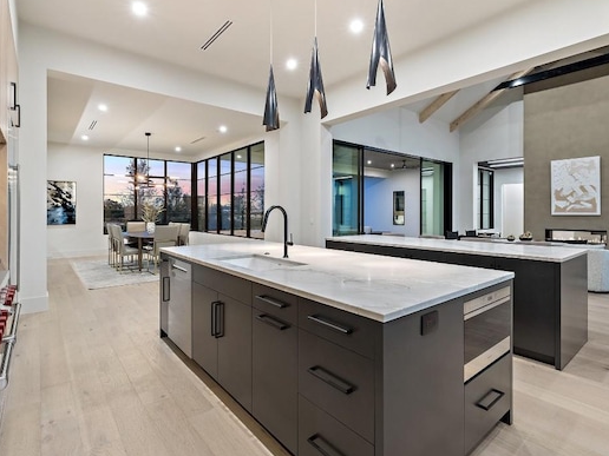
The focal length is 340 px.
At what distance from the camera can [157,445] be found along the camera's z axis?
5.86ft

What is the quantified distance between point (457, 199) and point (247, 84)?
23.1 feet

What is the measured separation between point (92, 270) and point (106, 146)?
3.97 meters

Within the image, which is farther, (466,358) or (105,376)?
(105,376)

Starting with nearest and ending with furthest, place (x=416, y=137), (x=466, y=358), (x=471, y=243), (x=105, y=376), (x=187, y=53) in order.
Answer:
(x=466, y=358), (x=105, y=376), (x=471, y=243), (x=187, y=53), (x=416, y=137)

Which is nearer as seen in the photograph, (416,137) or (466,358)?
(466,358)

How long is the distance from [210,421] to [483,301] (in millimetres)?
1630

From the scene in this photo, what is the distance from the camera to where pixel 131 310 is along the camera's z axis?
4.13 meters

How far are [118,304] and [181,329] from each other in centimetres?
212

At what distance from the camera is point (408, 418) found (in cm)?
128

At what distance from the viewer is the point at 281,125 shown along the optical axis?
20.6ft

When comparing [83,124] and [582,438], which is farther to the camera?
[83,124]

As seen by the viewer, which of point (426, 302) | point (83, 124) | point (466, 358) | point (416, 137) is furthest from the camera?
point (416, 137)

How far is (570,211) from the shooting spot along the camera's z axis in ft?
25.9

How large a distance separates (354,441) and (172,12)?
4.18 meters

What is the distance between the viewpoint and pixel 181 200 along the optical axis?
1052 centimetres

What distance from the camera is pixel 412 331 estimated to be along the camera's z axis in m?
1.29

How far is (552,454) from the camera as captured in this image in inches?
69.5

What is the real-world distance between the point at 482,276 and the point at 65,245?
9.99 meters

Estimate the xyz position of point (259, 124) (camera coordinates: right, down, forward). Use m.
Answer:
(-0.89, -2.02, 6.58)

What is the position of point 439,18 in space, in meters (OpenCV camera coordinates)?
(1.50, -2.34, 3.77)

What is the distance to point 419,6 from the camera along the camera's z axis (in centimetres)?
358

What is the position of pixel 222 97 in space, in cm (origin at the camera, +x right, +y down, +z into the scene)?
(-132, -211, 542)
